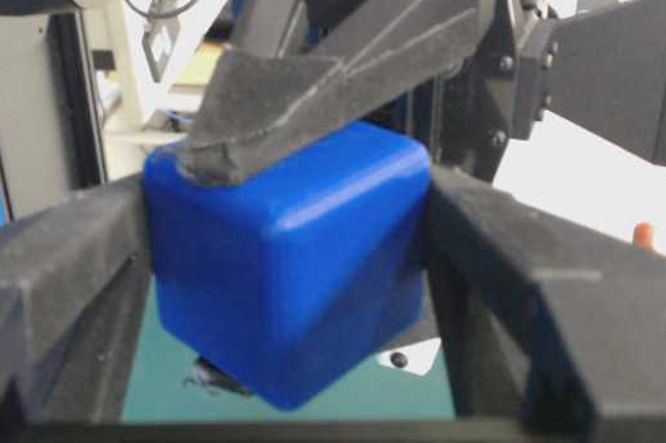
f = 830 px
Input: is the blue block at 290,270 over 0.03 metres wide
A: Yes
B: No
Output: A
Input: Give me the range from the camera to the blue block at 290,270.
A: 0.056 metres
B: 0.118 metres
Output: B
